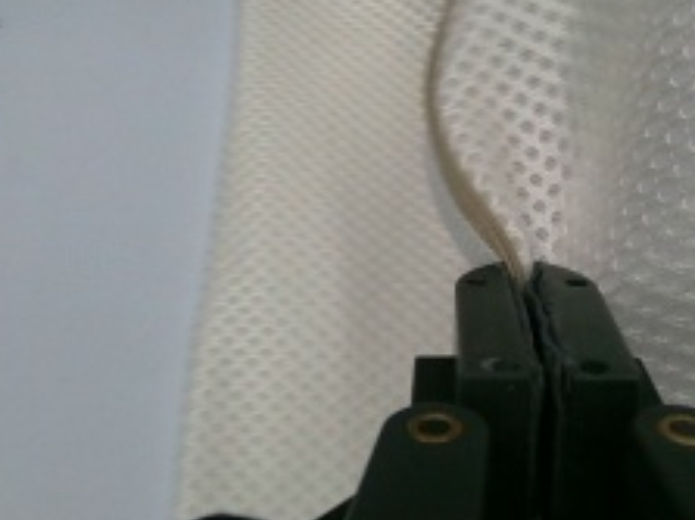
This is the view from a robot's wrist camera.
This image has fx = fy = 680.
In the depth comparison of pixel x=338, y=94 and the tan drawstring seen at x=465, y=179, the closer one is the tan drawstring seen at x=465, y=179.
Pixel x=578, y=197 sits 5.1 inches from the camera.
The straight-line distance between pixel x=123, y=502 and the tan drawstring seen at x=465, y=179 is 4.6 inches.
Pixel x=285, y=471 appears at a camera distance of 6.3 inches.
Between pixel x=366, y=141 and pixel x=285, y=471, the distance is 3.4 inches.
The distance from pixel x=338, y=94 to pixel x=403, y=272 is 2.3 inches.
The real-world distance between pixel x=624, y=182 and pixel x=578, y=197 is approximately 0.4 inches.
